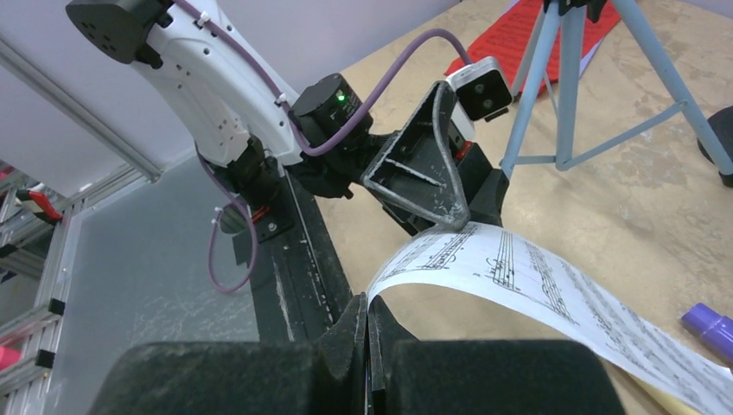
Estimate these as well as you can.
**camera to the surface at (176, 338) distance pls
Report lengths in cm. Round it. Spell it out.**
Fifty-nine centimetres.

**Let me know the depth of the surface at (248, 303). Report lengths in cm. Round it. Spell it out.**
Fifty-eight centimetres.

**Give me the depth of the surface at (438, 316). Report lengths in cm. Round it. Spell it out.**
Forty-seven centimetres.

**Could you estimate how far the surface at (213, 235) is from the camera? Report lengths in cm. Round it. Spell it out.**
Sixty-nine centimetres.

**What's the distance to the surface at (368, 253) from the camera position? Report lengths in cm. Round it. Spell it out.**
Fifty-six centimetres.

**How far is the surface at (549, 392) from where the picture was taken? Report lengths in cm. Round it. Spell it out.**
Three centimetres.

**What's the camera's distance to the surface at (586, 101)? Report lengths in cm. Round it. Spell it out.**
Fifty-seven centimetres.

